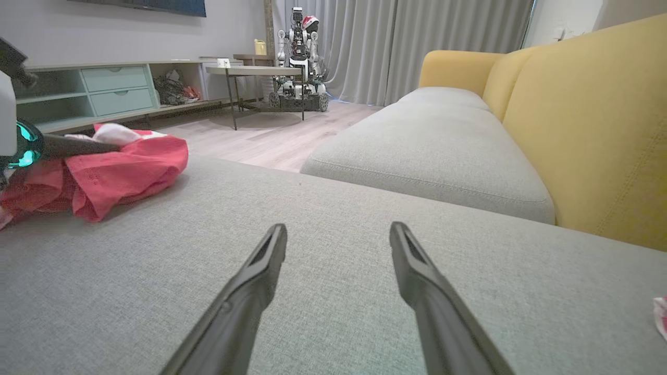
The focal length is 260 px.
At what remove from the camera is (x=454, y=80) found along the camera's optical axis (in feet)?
7.852

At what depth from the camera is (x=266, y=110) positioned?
2.667 m

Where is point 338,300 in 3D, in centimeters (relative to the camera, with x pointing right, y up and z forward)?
(0.4, -6.8, 19.3)

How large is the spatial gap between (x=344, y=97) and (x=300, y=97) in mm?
1100

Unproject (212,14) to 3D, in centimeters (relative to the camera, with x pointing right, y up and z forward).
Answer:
(-121.6, 195.3, 251.1)

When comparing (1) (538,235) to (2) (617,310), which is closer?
(2) (617,310)

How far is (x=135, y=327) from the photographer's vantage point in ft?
0.566

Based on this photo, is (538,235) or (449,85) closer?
(538,235)

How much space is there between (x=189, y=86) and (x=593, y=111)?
2.747 meters

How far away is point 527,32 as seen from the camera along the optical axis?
2.517 m

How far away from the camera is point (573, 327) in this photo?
0.577 ft

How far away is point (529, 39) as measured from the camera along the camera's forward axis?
2359 millimetres

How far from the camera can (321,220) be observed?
0.286 meters

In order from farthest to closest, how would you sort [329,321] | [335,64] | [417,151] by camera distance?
[335,64] > [417,151] > [329,321]

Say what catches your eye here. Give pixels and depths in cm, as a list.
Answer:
- yellow backrest (589, 130): 47.1 cm
- grey cushion (333, 322): 17.7 cm

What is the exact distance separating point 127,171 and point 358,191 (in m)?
0.295

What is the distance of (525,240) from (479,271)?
97 millimetres

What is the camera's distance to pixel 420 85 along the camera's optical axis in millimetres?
2598
